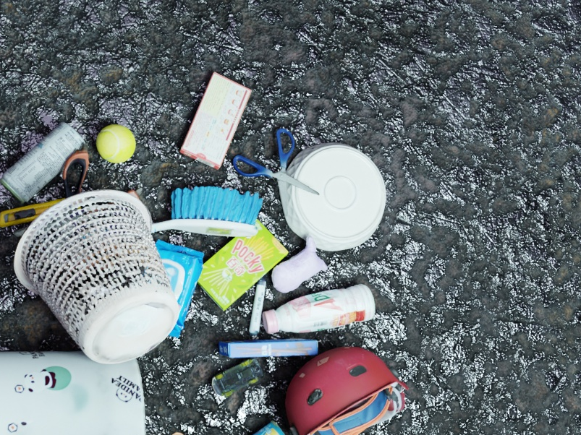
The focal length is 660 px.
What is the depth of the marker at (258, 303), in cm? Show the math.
Edges: (262, 277), (252, 338)
Actual size across the view: about 11.1 cm
Size in the image = sqrt((262 - 252)^2 + (338 - 277)^2) = 62 px
Depth = focal length * actual size / size in the image = 660 * 11.1 / 62 = 118.2 cm
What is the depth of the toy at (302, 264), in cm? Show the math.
Edges: (271, 280), (316, 251)
Actual size across the view: about 9.7 cm
Size in the image = sqrt((316 - 271)^2 + (280 - 251)^2) = 54 px
Depth = focal length * actual size / size in the image = 660 * 9.7 / 54 = 118.6 cm
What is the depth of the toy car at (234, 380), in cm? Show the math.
Edges: (214, 390), (260, 366)
Actual size across the view: about 9.2 cm
Size in the image = sqrt((260 - 214)^2 + (390 - 366)^2) = 52 px
Depth = focal length * actual size / size in the image = 660 * 9.2 / 52 = 116.8 cm
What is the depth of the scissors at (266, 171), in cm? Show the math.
Edges: (283, 127), (313, 194)
Actual size across the view: about 13.1 cm
Size in the image = sqrt((313 - 283)^2 + (194 - 127)^2) = 73 px
Depth = focal length * actual size / size in the image = 660 * 13.1 / 73 = 118.4 cm
